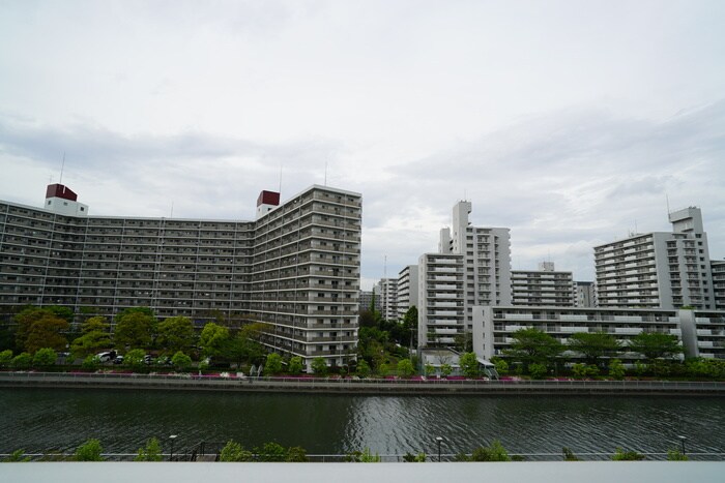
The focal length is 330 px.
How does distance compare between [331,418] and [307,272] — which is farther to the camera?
[307,272]

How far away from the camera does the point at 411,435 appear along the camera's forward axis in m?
24.1

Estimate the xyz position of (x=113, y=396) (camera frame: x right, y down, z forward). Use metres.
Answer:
(-23.85, 14.88, 31.66)

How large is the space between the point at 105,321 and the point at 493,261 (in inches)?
2681

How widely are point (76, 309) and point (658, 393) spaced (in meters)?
88.3

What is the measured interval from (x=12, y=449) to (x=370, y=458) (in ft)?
73.6

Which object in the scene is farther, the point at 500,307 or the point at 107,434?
the point at 500,307

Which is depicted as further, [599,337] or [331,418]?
[599,337]

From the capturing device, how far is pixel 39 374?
34.3m

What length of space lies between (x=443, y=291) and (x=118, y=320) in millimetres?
52884

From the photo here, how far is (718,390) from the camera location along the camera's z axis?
120 ft

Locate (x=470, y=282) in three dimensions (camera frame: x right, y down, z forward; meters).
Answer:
(20.93, 8.01, 63.94)

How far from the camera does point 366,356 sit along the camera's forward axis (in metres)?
45.6

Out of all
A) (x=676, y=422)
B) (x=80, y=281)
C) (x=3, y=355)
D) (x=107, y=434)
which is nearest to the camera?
(x=107, y=434)

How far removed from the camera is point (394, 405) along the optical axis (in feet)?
102

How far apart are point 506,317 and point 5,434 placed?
50.8 metres

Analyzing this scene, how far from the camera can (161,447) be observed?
68.2 ft

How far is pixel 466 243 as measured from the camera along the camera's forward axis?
64.9 metres

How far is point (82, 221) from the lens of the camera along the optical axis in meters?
64.2

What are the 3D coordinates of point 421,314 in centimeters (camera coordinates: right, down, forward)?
(1156, 1453, 6531)

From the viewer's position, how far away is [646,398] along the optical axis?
35.4 meters

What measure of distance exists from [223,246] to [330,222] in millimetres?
31296

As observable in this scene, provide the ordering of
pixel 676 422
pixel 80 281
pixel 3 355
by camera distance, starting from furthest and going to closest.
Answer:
1. pixel 80 281
2. pixel 3 355
3. pixel 676 422
